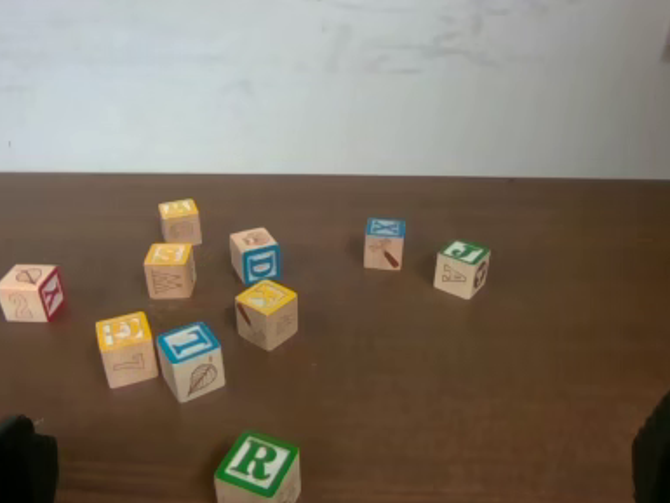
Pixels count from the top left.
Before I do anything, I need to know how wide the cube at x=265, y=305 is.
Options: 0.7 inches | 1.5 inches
1.5 inches
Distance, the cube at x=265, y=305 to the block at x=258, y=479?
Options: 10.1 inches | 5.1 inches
5.1 inches
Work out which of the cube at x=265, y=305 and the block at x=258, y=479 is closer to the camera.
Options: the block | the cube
the block
